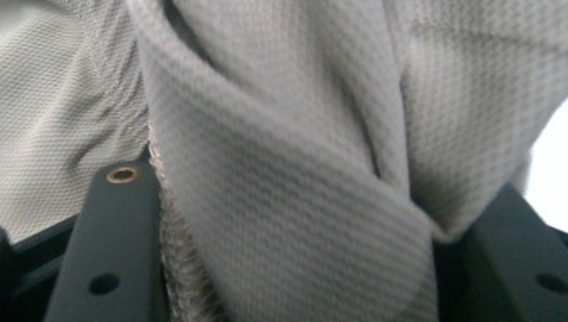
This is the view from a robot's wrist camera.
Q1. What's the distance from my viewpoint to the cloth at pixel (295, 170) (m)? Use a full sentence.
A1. The camera sees the cloth at pixel (295, 170) at a depth of 0.060m.

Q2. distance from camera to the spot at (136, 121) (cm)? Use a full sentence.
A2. Looking through the camera, the spot at (136, 121) is about 10.2cm away.

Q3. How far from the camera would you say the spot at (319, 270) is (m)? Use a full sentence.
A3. The distance between the lens and the spot at (319, 270) is 0.064m.

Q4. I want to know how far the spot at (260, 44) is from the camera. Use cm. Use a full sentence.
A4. The spot at (260, 44) is at a depth of 6.1cm.

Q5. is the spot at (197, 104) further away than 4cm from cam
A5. Yes

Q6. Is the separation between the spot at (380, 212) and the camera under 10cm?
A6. Yes

